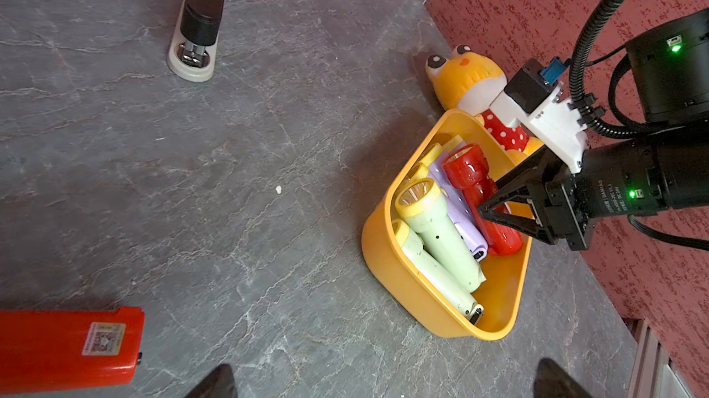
Hit the red flashlight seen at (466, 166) from its left side, as seen in the image: would it move toward the picture's middle? -> no
Suppose the gripper grabbed at its current spot and missed the red flashlight; from the camera's view, was the miss to the right or left of the red flashlight? -> left
